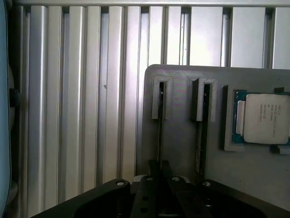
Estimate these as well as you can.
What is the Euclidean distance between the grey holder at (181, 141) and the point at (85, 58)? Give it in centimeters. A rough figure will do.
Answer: A string stretched from the grey holder at (181, 141) to the point at (85, 58) would measure 13 centimetres.
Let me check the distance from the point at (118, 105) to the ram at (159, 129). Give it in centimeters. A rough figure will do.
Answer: From the point at (118, 105) to the ram at (159, 129) it is 5 centimetres.
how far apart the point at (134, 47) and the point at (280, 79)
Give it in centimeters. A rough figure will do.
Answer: Going straight from the point at (134, 47) to the point at (280, 79) covers 14 centimetres.
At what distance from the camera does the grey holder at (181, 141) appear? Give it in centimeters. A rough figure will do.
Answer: The range from the camera to the grey holder at (181, 141) is 17 centimetres.
